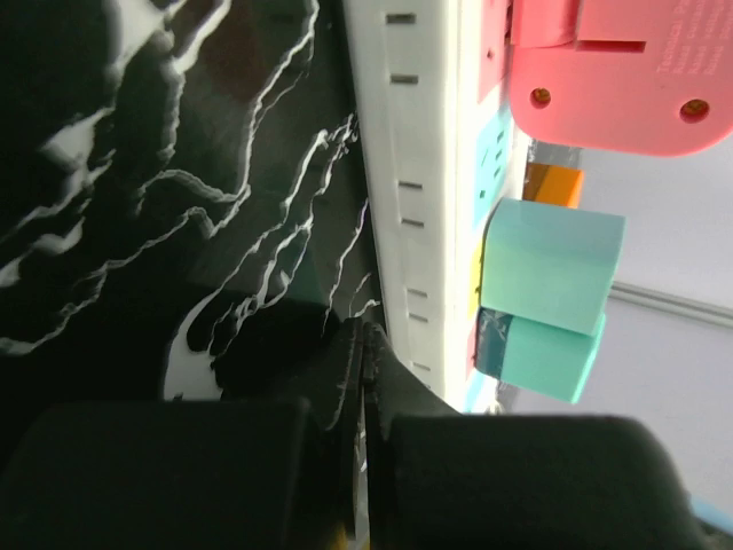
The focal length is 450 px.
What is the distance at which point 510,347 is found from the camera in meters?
0.181

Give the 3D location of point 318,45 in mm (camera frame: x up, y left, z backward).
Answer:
(53, 11, -101)

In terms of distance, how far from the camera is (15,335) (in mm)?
62

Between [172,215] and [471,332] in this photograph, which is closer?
[172,215]

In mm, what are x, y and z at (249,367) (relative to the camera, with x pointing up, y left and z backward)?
(-22, 29, -111)

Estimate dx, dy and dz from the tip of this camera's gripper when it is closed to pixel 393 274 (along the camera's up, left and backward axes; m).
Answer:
(0.021, -0.011, -0.004)

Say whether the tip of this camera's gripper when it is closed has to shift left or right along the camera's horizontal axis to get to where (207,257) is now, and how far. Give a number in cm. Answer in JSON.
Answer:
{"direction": "left", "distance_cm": 3.0}

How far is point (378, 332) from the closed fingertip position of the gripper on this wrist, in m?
0.018

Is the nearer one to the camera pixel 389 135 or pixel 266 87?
pixel 266 87

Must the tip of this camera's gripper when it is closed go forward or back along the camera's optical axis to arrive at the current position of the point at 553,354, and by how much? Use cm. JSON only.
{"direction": "forward", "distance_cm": 2.2}

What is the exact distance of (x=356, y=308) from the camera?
0.154 metres

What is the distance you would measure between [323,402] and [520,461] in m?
0.054

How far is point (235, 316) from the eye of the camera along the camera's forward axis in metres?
0.101

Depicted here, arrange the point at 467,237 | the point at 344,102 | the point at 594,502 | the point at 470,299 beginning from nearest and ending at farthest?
the point at 594,502 < the point at 344,102 < the point at 467,237 < the point at 470,299

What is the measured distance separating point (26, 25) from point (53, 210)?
2.3cm

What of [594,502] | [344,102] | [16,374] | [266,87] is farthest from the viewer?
[344,102]

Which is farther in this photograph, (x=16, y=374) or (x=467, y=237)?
(x=467, y=237)

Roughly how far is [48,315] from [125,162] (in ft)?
0.085

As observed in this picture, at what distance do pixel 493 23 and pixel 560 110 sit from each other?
0.031 meters

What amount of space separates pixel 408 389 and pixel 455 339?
0.079 meters

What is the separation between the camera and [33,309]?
6.3 cm

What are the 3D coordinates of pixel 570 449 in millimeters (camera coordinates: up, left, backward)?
(-12, -15, -32)

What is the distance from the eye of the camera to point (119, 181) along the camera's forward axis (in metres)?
0.069

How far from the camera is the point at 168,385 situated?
0.293 ft

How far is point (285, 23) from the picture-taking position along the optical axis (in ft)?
0.297

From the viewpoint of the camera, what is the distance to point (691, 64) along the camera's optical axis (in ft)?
0.327
